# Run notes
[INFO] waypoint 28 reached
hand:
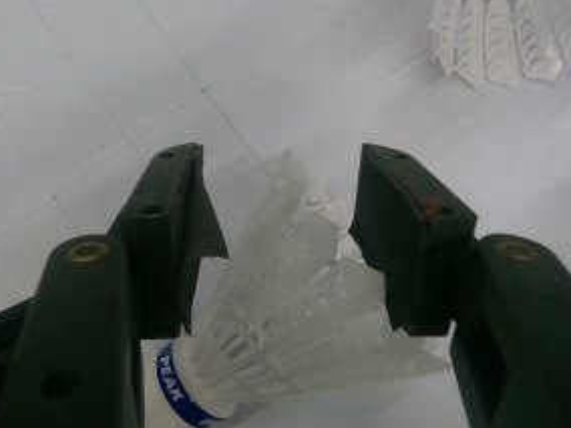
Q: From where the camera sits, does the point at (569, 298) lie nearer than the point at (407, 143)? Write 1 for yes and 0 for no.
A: 1
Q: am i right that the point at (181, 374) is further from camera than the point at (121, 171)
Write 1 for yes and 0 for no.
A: 0
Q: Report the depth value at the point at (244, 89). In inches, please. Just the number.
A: 5.8
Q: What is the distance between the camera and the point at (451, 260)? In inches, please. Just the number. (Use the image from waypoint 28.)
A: 3.3
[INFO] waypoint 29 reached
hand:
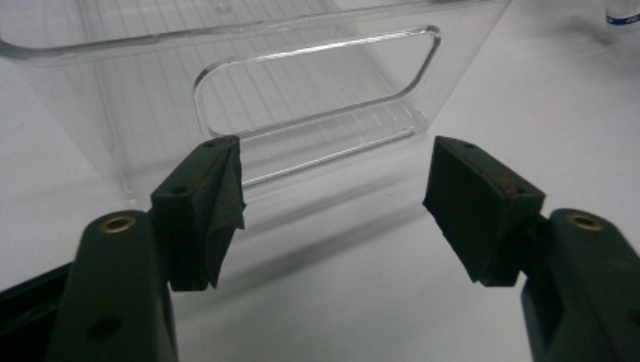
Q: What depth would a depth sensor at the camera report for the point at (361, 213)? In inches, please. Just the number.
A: 5.8
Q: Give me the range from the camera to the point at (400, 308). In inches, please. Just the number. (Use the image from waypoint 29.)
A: 5.0
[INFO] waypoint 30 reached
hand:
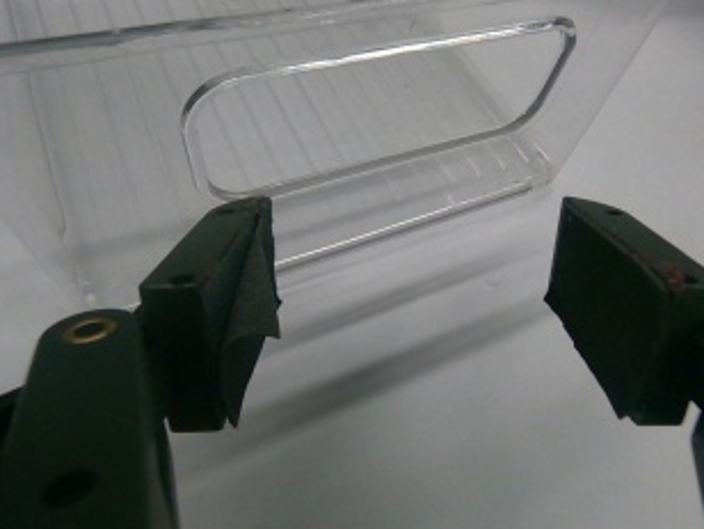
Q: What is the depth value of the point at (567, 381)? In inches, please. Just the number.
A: 5.3
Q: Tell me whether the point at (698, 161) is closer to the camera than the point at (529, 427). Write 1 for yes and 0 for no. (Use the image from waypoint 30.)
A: 0
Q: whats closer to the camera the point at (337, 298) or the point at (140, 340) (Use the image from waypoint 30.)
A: point at (140, 340)
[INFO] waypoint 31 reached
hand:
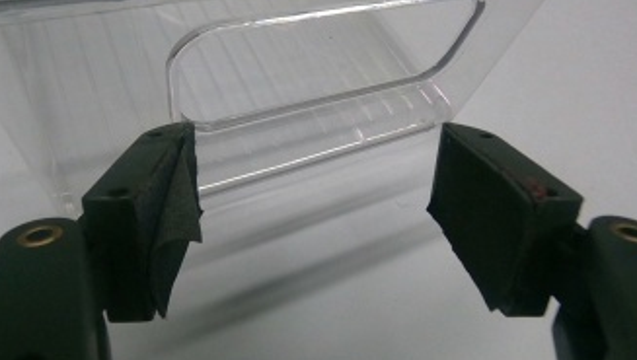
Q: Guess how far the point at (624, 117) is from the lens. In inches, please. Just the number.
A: 8.4
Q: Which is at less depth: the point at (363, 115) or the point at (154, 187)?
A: point at (154, 187)
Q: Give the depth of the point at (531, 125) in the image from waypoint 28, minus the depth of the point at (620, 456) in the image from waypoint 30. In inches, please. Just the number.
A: 1.0
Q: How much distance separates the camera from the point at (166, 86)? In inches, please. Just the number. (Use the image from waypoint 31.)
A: 3.5
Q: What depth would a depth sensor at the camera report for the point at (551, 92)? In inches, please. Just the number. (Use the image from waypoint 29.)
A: 8.6
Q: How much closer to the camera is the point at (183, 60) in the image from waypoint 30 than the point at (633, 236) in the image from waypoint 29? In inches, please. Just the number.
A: 3.6
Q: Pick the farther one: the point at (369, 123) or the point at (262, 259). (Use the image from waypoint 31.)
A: point at (369, 123)
